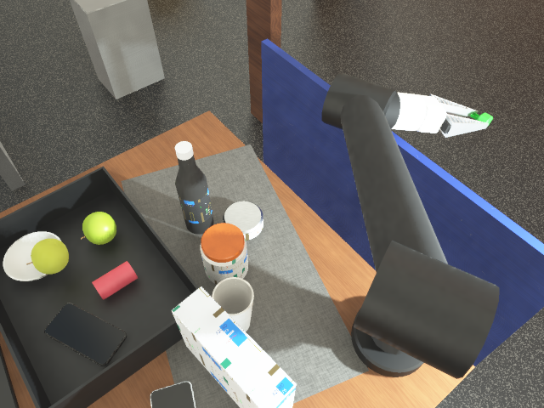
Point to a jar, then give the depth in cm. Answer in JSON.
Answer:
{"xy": [223, 252], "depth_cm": 80.4}

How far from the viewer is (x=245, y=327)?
79.9 centimetres

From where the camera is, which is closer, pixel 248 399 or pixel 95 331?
pixel 248 399

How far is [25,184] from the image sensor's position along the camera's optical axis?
2.106 m

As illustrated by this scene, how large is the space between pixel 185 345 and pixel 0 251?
447 millimetres

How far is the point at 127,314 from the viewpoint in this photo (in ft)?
2.752

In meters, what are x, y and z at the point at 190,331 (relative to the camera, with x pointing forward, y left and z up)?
(0.662, 0.120, -0.189)

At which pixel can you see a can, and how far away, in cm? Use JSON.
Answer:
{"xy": [245, 218], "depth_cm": 93.5}

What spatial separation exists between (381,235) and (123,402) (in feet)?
1.716

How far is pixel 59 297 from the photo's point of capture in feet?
2.822

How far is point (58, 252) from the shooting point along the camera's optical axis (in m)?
0.819

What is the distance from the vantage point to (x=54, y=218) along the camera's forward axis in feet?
3.172

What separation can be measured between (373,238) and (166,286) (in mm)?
475

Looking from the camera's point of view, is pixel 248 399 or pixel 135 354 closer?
pixel 248 399

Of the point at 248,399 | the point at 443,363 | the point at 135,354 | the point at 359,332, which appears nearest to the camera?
the point at 443,363

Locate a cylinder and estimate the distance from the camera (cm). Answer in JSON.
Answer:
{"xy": [115, 280], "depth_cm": 84.1}

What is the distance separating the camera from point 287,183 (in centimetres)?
145.9

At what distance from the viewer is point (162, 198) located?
1009 mm

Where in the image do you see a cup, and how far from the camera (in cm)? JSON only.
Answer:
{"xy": [235, 299], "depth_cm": 81.3}

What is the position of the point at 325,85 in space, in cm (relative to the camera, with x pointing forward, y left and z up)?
(105.6, -12.7, 27.9)

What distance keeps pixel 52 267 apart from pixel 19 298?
114 mm
